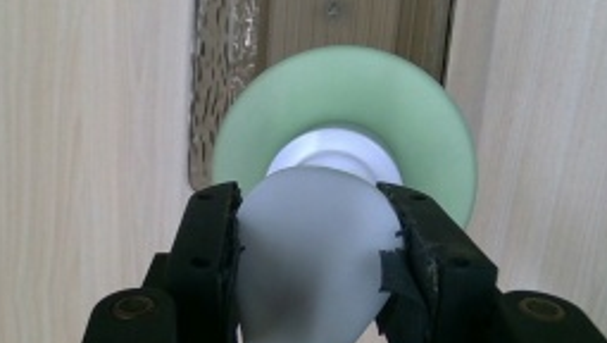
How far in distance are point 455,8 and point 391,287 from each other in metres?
0.32

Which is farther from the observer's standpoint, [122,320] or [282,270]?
[282,270]

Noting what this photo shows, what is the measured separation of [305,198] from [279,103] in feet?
0.23

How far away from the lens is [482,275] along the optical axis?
0.256 ft

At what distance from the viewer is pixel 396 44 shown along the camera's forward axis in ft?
1.25

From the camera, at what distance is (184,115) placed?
0.41m

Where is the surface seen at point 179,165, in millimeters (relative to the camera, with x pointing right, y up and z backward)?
(-103, 5, -422)

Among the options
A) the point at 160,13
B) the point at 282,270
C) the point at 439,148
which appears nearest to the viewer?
the point at 282,270

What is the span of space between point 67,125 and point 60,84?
0.114 ft

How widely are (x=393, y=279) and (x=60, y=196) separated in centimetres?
42.4

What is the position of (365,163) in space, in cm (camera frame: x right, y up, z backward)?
(1.7, 0.2, -14.4)

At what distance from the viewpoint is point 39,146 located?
0.44 metres

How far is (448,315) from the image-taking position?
0.259 ft

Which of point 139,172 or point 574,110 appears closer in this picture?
point 574,110

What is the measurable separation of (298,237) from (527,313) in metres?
0.04

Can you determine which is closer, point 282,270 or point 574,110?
point 282,270

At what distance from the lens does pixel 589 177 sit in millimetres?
371

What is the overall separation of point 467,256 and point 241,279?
0.04 m

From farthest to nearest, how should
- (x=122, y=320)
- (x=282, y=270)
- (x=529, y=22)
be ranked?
1. (x=529, y=22)
2. (x=282, y=270)
3. (x=122, y=320)

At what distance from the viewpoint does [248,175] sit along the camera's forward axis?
16.9cm

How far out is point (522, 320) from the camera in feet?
0.23

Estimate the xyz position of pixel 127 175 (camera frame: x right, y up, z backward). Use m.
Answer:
(-0.151, -0.003, -0.432)

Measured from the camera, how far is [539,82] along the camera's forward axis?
0.37 metres
